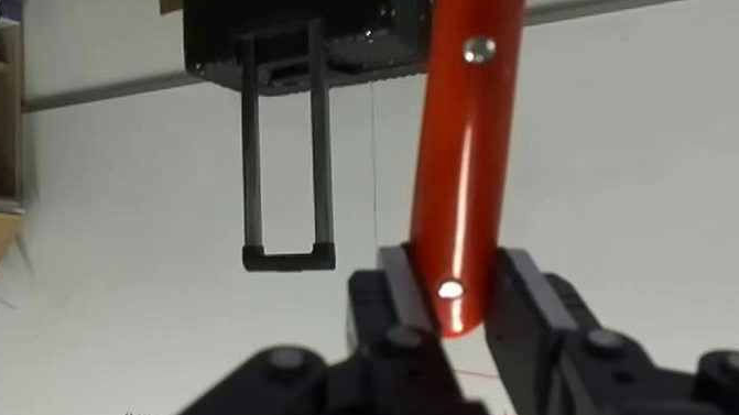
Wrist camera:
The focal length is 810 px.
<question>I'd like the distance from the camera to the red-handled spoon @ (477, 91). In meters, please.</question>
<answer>Approx. 0.15 meters.</answer>
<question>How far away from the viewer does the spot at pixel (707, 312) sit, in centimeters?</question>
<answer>Approx. 124 centimeters.</answer>
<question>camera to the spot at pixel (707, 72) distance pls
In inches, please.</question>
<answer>Approx. 49 inches.</answer>
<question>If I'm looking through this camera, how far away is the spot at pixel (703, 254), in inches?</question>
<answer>Approx. 49 inches.</answer>
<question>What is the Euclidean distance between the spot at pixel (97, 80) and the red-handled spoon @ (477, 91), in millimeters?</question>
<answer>Approx. 1820 millimeters.</answer>
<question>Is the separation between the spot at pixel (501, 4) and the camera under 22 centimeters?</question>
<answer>Yes.</answer>
